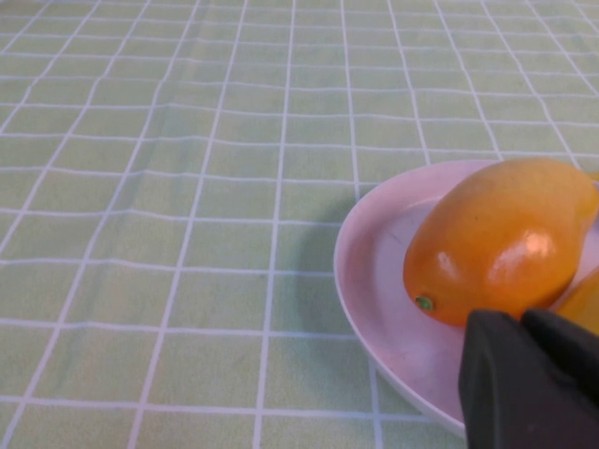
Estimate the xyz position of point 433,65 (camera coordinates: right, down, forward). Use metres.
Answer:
(0.113, -0.137, 0.467)

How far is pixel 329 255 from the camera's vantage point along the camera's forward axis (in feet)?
0.98

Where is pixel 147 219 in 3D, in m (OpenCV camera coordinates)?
(-0.084, -0.007, 0.319)

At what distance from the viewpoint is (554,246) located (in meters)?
0.23

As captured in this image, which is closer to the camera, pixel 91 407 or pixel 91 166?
pixel 91 407

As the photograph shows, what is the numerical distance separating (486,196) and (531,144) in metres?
0.16

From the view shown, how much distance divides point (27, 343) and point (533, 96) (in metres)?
0.38

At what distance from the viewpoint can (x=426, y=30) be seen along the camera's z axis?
52.1cm

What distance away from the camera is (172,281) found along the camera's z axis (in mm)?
284

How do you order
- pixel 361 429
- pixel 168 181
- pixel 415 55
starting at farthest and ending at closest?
pixel 415 55 → pixel 168 181 → pixel 361 429

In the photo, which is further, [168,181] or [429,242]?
[168,181]

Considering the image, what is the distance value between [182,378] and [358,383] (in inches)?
2.96

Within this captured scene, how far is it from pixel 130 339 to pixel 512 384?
0.680ft

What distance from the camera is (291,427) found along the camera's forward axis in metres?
0.23

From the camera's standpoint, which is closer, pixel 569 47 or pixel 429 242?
pixel 429 242

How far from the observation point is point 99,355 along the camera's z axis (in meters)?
0.25

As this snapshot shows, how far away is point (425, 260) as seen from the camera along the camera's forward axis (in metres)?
0.23

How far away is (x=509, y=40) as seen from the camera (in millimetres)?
506

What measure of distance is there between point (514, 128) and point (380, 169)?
11.1 cm

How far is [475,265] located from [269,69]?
0.29m

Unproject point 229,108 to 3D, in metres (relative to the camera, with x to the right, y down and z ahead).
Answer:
(-0.048, -0.091, 0.413)

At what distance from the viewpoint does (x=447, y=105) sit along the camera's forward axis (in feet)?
1.38

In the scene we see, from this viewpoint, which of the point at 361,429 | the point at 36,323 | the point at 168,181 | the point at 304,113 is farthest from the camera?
the point at 304,113
